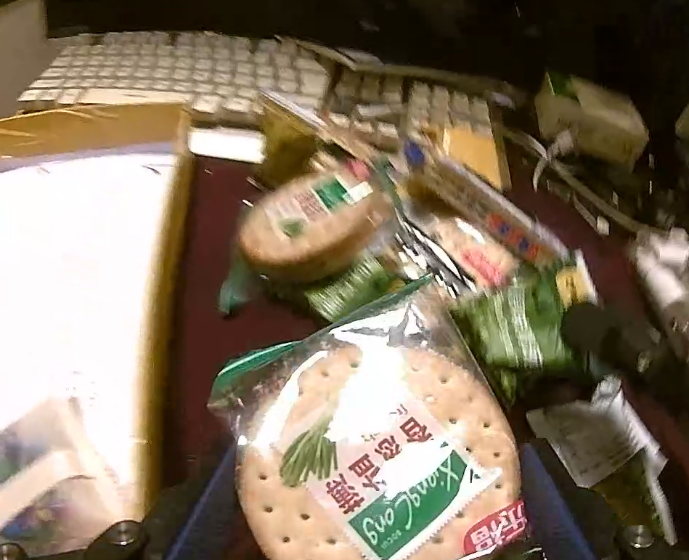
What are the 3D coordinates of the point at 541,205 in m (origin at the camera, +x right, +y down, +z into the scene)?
(0.153, -0.061, 0.326)

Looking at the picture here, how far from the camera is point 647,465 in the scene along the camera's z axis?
6.09 inches

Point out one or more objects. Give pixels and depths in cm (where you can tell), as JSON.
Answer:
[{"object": "cardboard box", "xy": [170, 301]}, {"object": "blue-white packet", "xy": [22, 491], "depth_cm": 11.6}, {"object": "round cracker pack", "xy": [377, 467], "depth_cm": 10.4}]

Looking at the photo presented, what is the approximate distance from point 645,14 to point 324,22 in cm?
30.4

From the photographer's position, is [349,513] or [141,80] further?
[141,80]

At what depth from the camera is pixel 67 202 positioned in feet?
0.83

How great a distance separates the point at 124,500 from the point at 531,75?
464mm

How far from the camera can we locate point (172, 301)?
0.21 metres

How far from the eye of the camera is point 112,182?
0.886ft

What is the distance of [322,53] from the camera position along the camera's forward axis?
1.151 ft

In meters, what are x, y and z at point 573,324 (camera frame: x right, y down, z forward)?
(0.083, 0.015, 0.148)

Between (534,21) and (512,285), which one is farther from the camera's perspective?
(534,21)

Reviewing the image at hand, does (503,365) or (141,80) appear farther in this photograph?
(141,80)

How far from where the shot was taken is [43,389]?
16.4cm

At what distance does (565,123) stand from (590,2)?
5.08 inches

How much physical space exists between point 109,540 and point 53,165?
302 mm

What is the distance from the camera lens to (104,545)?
0.216ft

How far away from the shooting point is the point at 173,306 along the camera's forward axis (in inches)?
8.38
